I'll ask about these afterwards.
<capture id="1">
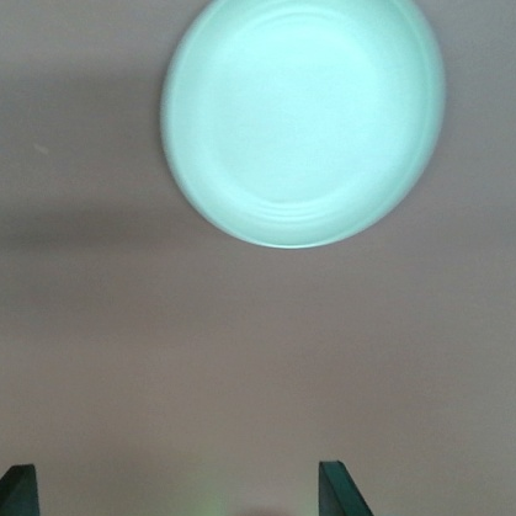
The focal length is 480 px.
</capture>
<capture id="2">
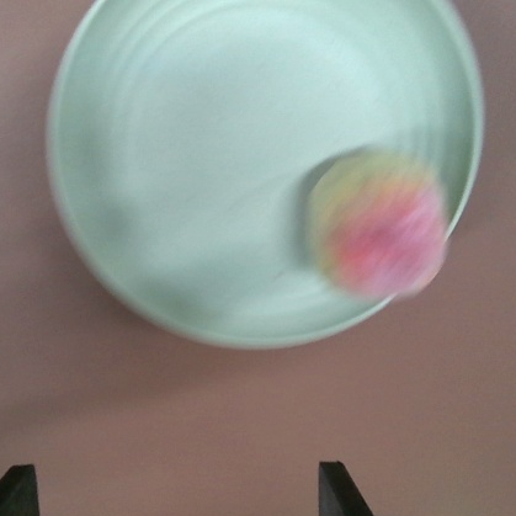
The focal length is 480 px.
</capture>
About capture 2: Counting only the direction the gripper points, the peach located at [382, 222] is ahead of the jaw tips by seven centimetres.
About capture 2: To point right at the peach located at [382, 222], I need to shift nine centimetres right and nine centimetres up.
